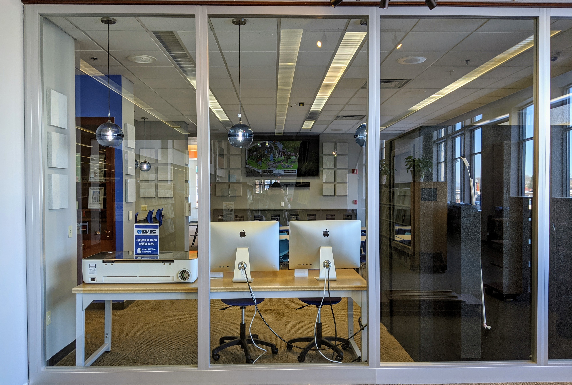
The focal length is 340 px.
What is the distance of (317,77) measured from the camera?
10.8 feet

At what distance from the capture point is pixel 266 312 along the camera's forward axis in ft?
8.99

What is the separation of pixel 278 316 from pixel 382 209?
1.20 m

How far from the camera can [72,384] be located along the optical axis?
2400 millimetres

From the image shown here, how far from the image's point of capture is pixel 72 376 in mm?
2396

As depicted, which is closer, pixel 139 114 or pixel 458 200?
pixel 458 200

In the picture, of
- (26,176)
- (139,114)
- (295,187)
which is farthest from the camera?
(295,187)

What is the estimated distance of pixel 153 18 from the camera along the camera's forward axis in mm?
2480

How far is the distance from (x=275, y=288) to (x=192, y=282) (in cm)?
61

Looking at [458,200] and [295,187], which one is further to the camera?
[295,187]

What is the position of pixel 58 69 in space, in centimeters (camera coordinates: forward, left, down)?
(259, 171, -93)

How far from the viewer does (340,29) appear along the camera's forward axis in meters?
2.60

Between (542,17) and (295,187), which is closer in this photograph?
(542,17)

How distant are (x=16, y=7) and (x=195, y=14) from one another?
117cm

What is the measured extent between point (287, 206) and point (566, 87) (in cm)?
294

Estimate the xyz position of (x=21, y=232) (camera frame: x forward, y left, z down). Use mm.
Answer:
(2334, 1798, 271)

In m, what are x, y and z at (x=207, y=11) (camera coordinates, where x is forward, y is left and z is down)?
(2.38, 0.54, -1.26)

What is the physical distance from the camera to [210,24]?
98.4 inches

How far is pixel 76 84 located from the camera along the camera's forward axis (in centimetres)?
274

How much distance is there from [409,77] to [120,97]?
2493mm

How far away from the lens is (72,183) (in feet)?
8.66

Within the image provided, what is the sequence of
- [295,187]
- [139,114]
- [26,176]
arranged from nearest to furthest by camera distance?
[26,176], [139,114], [295,187]

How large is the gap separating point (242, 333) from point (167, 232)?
1004 mm
